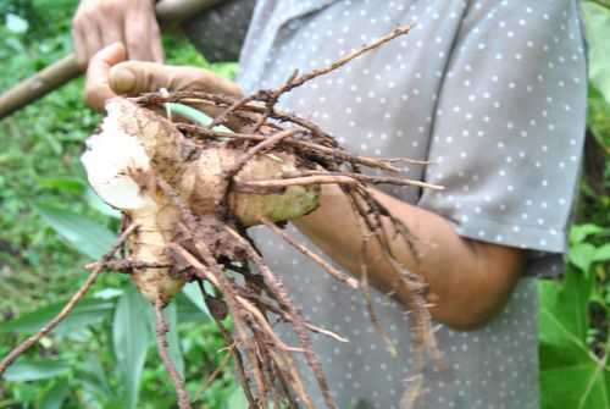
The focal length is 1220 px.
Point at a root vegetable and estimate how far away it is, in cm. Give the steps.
Pixel: (187, 171)
Endpoints: (84, 164), (306, 213)
Size in the image = √((306 − 84)² + (213 − 164)²) = 227 px
True size ≈ 14.0 cm
Distance = focal length × true size ÷ size in the image = 1220 × 14.0 ÷ 227 = 75.2 cm
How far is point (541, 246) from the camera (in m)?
0.899
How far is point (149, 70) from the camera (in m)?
0.817
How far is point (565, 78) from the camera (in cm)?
92.3
